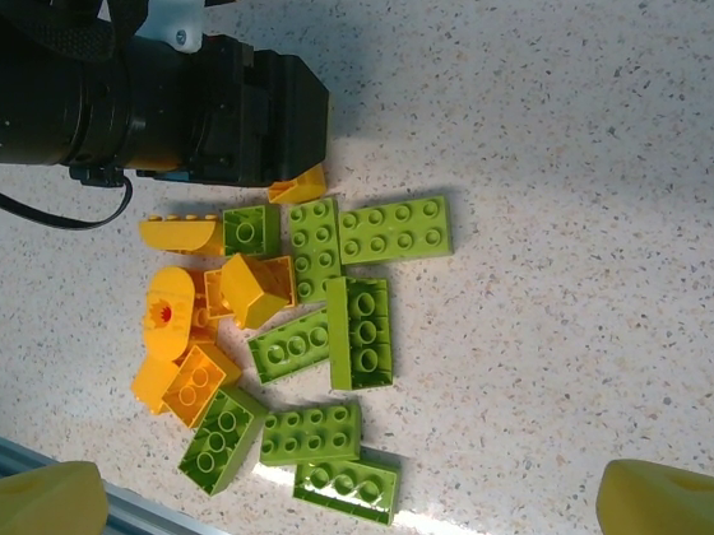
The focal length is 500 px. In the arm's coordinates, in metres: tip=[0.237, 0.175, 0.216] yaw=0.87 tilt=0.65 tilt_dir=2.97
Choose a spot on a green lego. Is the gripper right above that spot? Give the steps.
Green lego: at (316, 435)
Going straight down, the gripper lands at: (477, 389)
Offset right in the picture ~ -0.093 m
Offset up in the picture ~ -0.028 m
Picture right, in the arm's axes = (cos(yaw), sin(yaw)) = (cos(0.87), sin(0.87)) = (0.645, 0.764)
Picture up, in the arm's axes = (-sin(yaw), cos(yaw)) = (-0.764, 0.645)
Move = offset right * picture right + offset up * picture up = -0.093 * (0.645, 0.764) + (-0.028) * (-0.764, 0.645) = (-0.039, -0.089) m
Target = tip + move = (0.237, 0.175) + (-0.039, -0.089) = (0.198, 0.086) m
Distance to move = sqrt((-0.039)**2 + (-0.089)**2) = 0.097 m
Lined up (within 0.02 m)? 0.097 >= 0.02, so no
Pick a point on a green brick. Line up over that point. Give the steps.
Green brick: at (233, 417)
Going straight down, the gripper lands at: (477, 389)
Offset right in the picture ~ -0.149 m
Offset up in the picture ~ -0.019 m
Picture right, in the arm's axes = (cos(yaw), sin(yaw)) = (cos(0.87), sin(0.87)) = (0.645, 0.764)
Picture up, in the arm's axes = (-sin(yaw), cos(yaw)) = (-0.764, 0.645)
Move = offset right * picture right + offset up * picture up = -0.149 * (0.645, 0.764) + (-0.019) * (-0.764, 0.645) = (-0.082, -0.126) m
Target = tip + move = (0.237, 0.175) + (-0.082, -0.126) = (0.155, 0.049) m
Distance to move = sqrt((-0.082)**2 + (-0.126)**2) = 0.150 m
Lined up already (within 0.02 m)? 0.150 >= 0.02, so no
